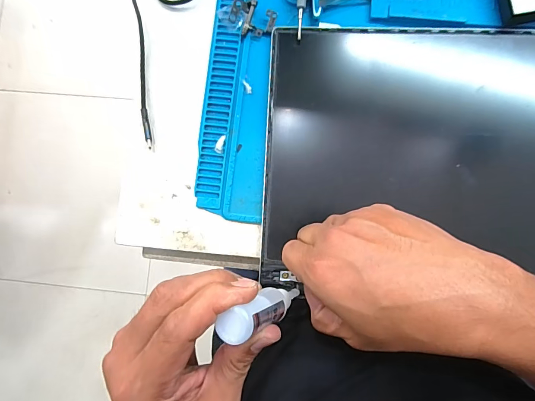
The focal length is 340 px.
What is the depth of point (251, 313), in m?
0.217
